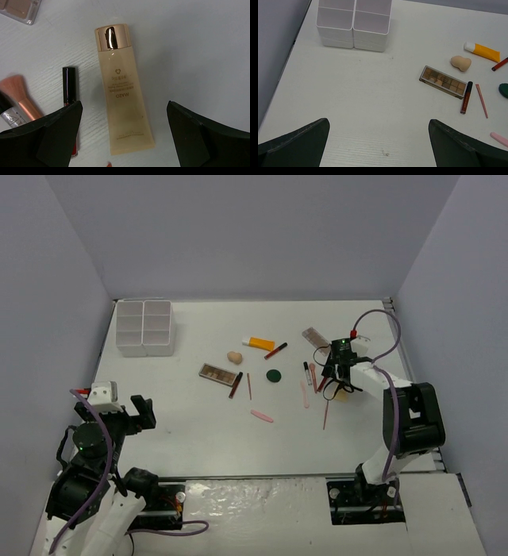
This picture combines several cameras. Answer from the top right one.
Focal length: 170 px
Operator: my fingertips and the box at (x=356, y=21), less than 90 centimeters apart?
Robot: Yes.
